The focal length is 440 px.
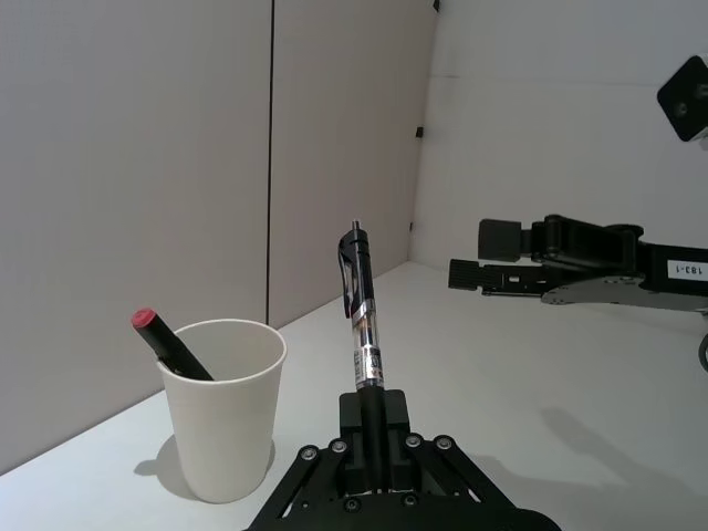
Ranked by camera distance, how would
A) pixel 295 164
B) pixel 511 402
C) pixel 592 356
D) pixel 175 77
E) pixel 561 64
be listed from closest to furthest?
pixel 175 77
pixel 511 402
pixel 295 164
pixel 592 356
pixel 561 64

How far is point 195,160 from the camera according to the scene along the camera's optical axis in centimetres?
40.0

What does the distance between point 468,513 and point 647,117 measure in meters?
0.69

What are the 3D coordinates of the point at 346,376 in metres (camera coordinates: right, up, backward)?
(-0.010, -0.130, -0.482)

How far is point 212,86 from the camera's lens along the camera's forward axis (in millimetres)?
396

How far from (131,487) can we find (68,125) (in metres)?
0.27

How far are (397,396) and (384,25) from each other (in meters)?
0.59

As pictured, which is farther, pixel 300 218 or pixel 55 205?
pixel 300 218

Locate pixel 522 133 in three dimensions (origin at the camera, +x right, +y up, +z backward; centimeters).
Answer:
(27.0, 20.4, -70.3)

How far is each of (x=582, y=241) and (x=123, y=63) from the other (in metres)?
0.34

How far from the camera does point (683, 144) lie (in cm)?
60.2

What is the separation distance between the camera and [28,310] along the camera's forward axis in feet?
1.01

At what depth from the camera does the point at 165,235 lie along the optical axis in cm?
39.1

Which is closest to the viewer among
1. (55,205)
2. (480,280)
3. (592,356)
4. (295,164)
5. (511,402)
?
(480,280)

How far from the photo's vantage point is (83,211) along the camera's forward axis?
32.5 cm

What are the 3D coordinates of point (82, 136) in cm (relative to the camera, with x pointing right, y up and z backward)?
(-19.8, 8.9, -31.2)

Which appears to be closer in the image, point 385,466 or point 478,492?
point 478,492

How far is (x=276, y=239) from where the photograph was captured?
1.716 feet

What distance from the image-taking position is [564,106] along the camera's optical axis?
2.175 feet

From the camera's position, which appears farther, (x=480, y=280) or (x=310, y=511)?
(x=480, y=280)

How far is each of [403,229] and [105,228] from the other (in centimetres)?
56.0

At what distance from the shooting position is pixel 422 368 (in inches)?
20.16

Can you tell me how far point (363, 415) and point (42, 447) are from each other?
1.079 feet
